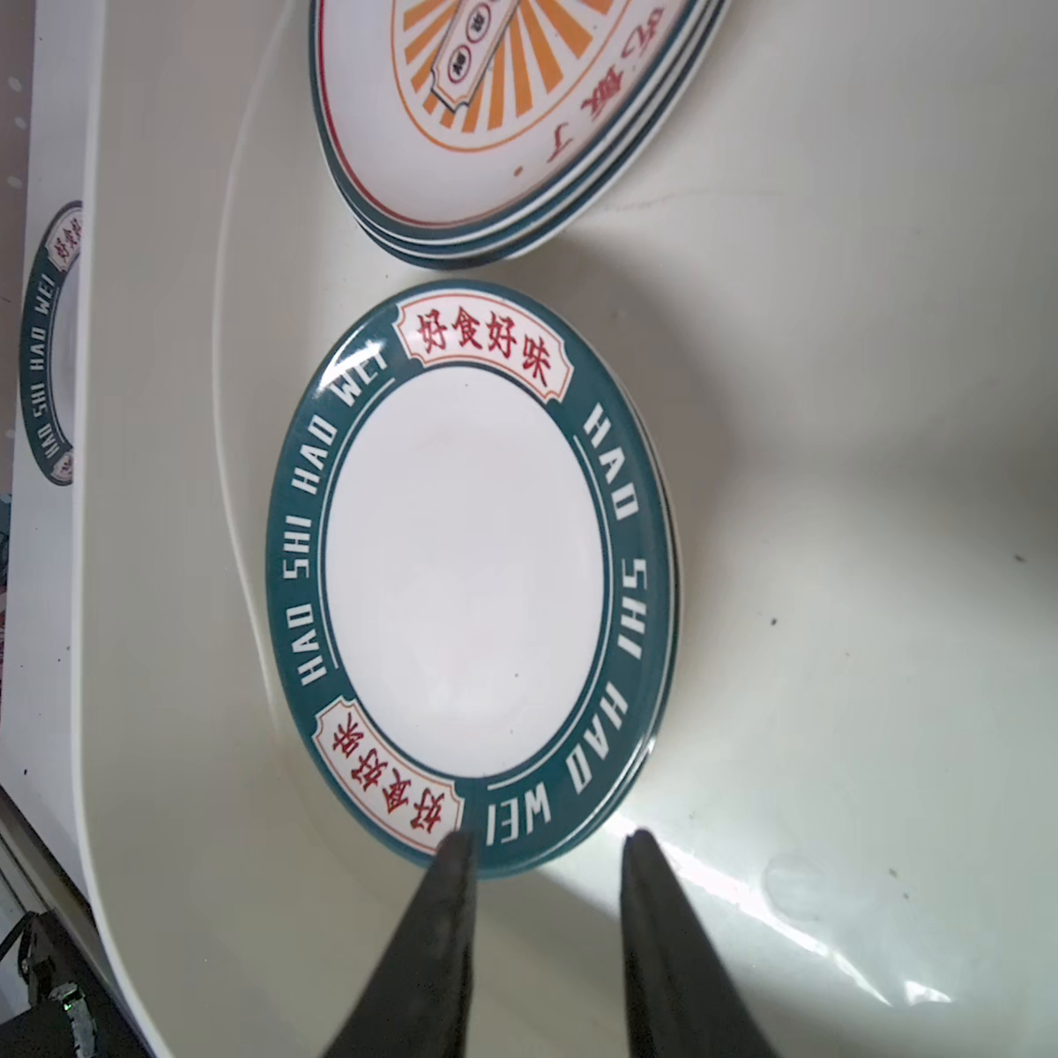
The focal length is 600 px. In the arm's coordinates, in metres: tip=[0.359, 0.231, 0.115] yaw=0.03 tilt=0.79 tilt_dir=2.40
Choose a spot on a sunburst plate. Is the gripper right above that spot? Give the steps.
Sunburst plate: pixel (491, 111)
Spot straight below the gripper: (732, 722)
Gap right in the image ≈ -0.069 m
Gap up in the image ≈ 0.184 m
Image right, in the arm's axes = (cos(yaw), sin(yaw)) = (cos(0.03), sin(0.03)) = (1.000, 0.030)
Image up, in the arm's axes = (-sin(yaw), cos(yaw)) = (-0.030, 1.000)
Move = gap right × image right + gap up × image up = -0.069 × (1.000, 0.030) + 0.184 × (-0.030, 1.000) = (-0.075, 0.182) m
Target = tip + move = (0.359, 0.231) + (-0.075, 0.182) = (0.284, 0.413) m
Length of the move = √((-0.075)² + 0.182²) = 0.197 m
Lined up (within 0.02 m)? 0.197 ≥ 0.02, so no
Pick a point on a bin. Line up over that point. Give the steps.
Bin: pixel (987, 459)
Spot straight below the gripper: (732, 722)
Gap right in the image ≈ 0.061 m
Gap up in the image ≈ 0.065 m
Image right, in the arm's axes = (cos(yaw), sin(yaw)) = (cos(0.03), sin(0.03)) = (1.000, 0.030)
Image up, in the arm's axes = (-sin(yaw), cos(yaw)) = (-0.030, 1.000)
Move = gap right × image right + gap up × image up = 0.061 × (1.000, 0.030) + 0.065 × (-0.030, 1.000) = (0.059, 0.067) m
Target = tip + move = (0.359, 0.231) + (0.059, 0.067) = (0.418, 0.298) m
Length of the move = √(0.059² + 0.067²) = 0.089 m
Lined up before moving (within 0.02 m)? 0.089 ≥ 0.02, so no
